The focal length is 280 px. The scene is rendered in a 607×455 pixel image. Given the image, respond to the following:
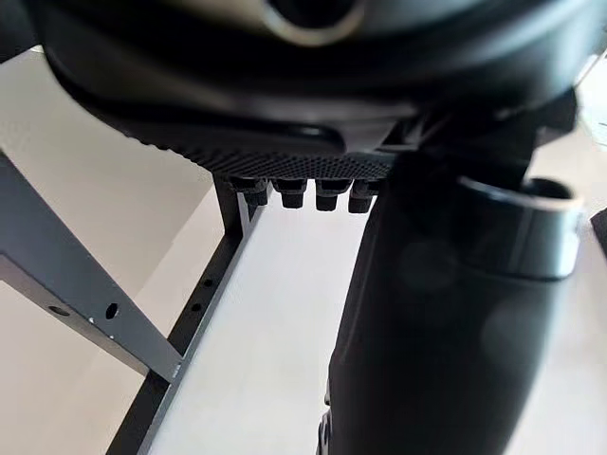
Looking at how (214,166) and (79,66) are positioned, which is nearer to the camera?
(79,66)

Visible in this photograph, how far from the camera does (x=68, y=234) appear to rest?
107mm

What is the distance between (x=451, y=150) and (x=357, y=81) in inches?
0.80

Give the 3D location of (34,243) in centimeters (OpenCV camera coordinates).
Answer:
(-9.2, 0.0, 9.2)

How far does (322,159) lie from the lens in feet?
0.209

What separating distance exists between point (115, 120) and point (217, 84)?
0.022 m

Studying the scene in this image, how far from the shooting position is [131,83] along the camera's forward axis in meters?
0.046

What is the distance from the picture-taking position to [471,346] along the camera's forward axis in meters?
0.049

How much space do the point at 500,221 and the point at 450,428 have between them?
4.0 cm

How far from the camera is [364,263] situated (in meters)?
0.061

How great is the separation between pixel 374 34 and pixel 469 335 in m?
0.050

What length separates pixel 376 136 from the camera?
0.052 meters

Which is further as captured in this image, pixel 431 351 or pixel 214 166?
pixel 214 166

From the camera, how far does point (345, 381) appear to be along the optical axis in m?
0.065

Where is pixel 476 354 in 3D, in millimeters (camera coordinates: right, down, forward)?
(28, 19, 49)

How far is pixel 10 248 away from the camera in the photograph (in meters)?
0.083

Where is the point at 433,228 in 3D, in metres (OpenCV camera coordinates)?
(0.021, -0.003, 0.051)

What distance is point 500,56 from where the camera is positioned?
0.125 ft

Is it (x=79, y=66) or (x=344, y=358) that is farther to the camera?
(x=344, y=358)
